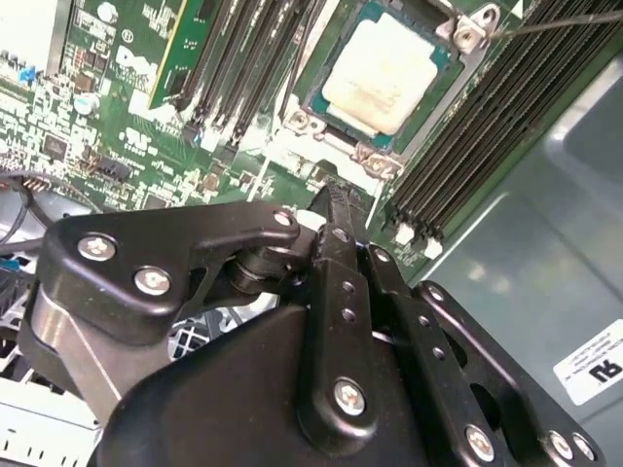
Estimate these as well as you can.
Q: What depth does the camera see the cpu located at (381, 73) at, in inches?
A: 6.9
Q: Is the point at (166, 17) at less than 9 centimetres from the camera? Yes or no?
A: No
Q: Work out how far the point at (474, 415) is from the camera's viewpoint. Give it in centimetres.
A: 7.2
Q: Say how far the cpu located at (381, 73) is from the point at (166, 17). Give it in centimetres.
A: 10.0
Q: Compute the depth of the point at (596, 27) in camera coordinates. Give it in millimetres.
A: 171
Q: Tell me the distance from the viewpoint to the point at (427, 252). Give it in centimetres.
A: 21.9
